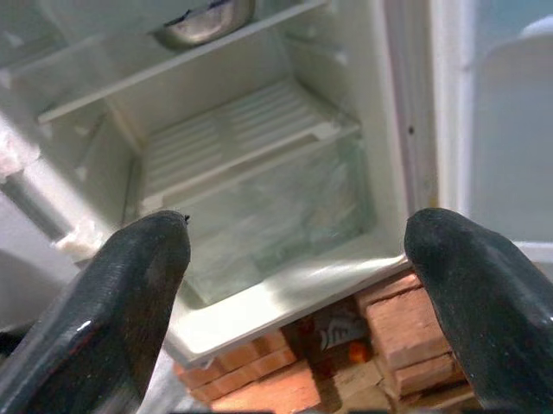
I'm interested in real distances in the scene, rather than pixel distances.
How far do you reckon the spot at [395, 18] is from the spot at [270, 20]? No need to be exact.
16 centimeters.
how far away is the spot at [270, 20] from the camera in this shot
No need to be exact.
43 centimeters.
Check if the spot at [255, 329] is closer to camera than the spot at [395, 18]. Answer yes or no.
No.
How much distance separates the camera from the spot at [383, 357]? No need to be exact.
60 centimeters.
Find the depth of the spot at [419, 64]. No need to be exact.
35 centimeters.
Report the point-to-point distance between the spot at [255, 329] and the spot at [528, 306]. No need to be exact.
58 centimeters.
